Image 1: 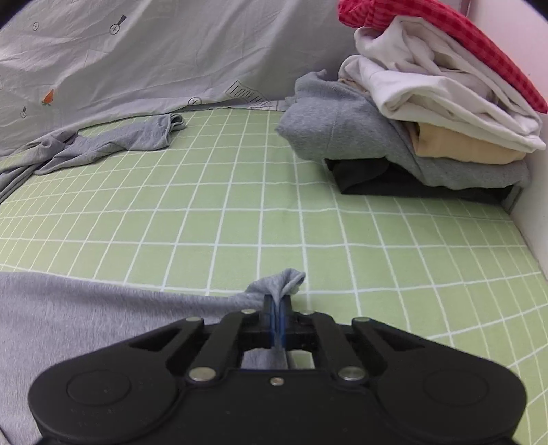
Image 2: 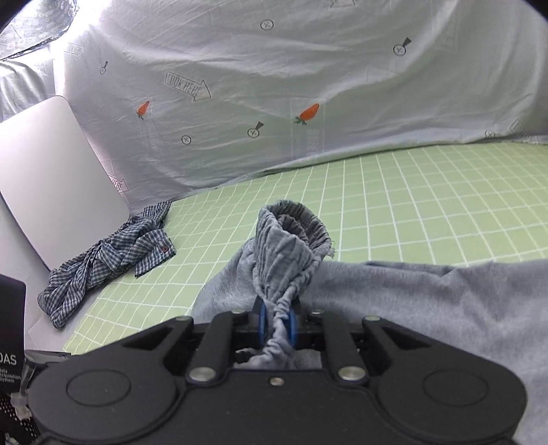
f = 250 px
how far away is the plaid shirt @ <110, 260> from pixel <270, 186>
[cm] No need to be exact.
38 cm.
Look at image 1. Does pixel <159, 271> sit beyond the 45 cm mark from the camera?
No.
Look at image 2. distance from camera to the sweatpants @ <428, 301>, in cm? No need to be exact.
20 cm.
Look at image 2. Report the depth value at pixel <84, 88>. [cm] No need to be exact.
56 cm.
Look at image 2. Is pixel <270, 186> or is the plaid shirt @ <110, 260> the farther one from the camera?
Pixel <270, 186>.
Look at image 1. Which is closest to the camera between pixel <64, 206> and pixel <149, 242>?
Pixel <149, 242>.
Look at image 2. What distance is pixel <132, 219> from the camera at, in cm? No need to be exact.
57 cm.
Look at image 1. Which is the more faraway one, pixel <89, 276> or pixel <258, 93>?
Pixel <258, 93>.
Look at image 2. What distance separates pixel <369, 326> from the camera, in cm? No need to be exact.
8 cm.
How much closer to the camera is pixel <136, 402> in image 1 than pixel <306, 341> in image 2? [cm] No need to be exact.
5 cm.
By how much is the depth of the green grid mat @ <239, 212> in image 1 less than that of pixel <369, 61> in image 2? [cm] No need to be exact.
18 cm.
